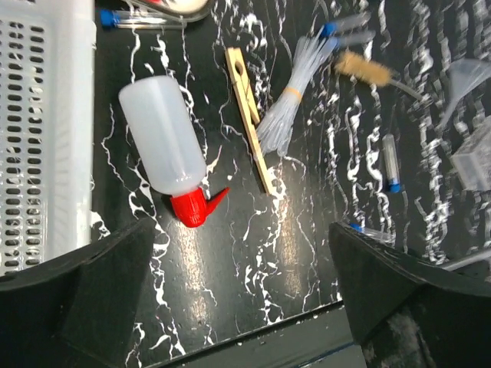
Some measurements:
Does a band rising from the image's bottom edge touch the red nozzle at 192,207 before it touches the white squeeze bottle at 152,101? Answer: yes
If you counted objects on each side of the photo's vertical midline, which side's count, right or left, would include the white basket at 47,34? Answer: left
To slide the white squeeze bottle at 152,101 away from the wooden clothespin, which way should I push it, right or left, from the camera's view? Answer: left
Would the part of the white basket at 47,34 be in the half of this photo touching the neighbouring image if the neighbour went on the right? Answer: no
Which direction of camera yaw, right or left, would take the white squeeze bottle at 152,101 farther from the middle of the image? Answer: right
